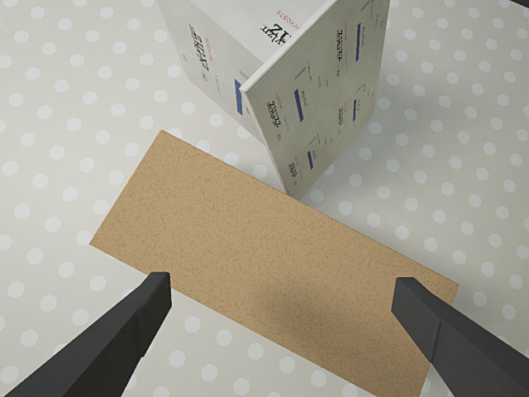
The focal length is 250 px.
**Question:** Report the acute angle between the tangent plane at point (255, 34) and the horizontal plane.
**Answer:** About 0 degrees.

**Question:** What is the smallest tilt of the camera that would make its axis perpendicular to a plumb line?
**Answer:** About 81 degrees.

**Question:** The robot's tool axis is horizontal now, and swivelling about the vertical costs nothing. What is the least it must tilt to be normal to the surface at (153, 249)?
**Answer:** About 90 degrees.

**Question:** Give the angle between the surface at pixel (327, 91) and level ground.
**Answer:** About 64 degrees.

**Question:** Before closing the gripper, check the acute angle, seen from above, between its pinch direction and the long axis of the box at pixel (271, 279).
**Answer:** About 26 degrees.

